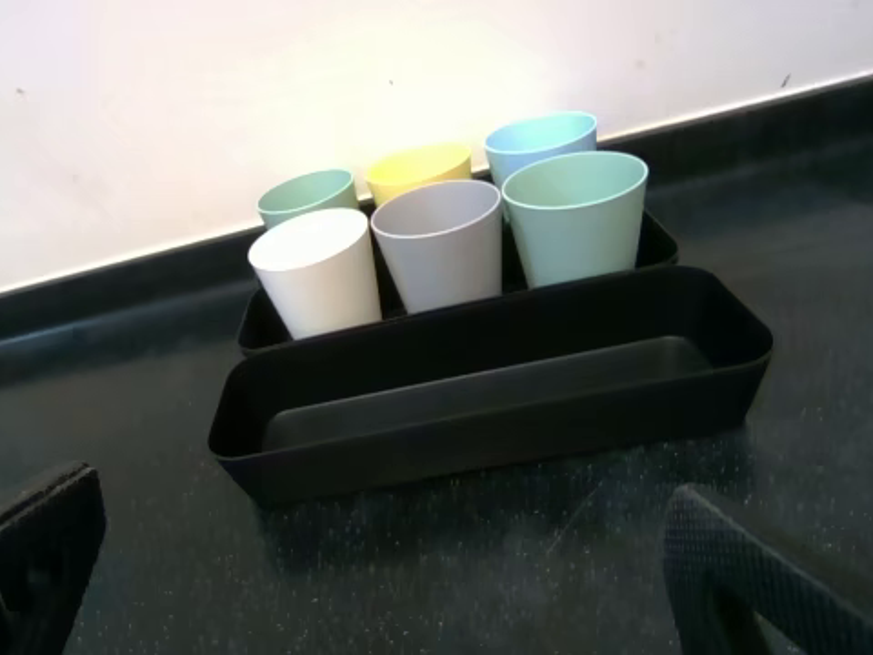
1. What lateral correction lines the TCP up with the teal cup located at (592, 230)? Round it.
Looks like 11 cm right.
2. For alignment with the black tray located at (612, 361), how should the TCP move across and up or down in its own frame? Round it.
The gripper should go 13 cm right and 8 cm down.
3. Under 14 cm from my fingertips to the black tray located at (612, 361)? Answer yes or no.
no
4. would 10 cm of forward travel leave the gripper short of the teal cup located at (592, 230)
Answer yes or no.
yes
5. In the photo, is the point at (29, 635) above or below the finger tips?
The point at (29, 635) appears below the finger tips in the photo.
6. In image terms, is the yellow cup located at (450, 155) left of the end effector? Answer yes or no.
no
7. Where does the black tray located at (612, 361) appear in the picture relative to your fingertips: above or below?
In the picture, the black tray located at (612, 361) is above the fingertips.
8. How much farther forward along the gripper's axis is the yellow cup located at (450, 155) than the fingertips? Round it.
Approximately 38 cm.
